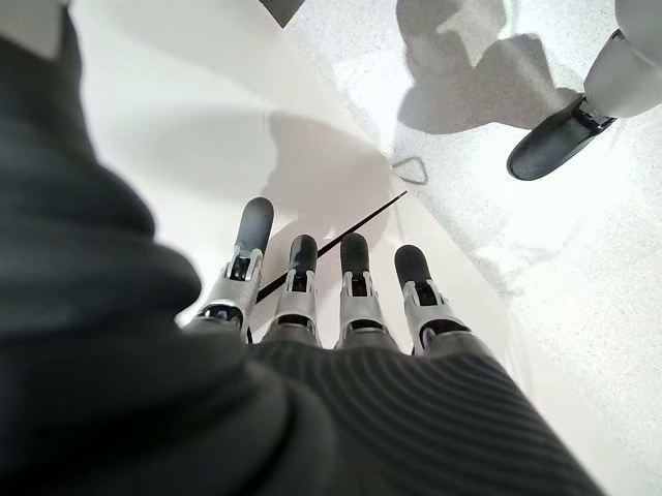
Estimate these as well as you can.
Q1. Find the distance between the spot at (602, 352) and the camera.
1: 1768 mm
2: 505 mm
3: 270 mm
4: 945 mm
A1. 2: 505 mm

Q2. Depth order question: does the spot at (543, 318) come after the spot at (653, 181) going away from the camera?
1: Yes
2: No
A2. 1: Yes

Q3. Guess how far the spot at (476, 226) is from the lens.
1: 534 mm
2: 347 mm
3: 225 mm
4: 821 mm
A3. 1: 534 mm

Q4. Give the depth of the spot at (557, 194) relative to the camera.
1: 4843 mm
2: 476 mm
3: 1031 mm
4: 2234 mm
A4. 2: 476 mm

